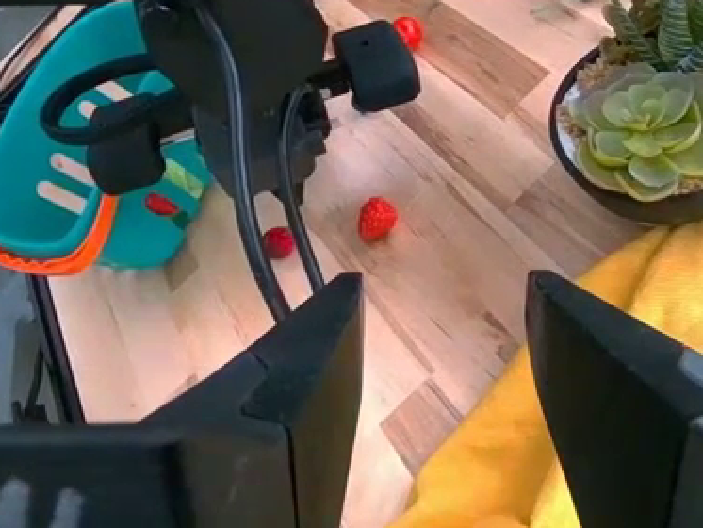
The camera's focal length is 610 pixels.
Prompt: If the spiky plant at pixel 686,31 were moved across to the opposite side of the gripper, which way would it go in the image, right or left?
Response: left

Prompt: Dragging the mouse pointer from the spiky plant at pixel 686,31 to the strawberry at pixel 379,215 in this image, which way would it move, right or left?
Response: left

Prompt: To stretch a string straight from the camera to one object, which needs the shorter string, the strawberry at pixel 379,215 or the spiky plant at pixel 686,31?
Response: the spiky plant

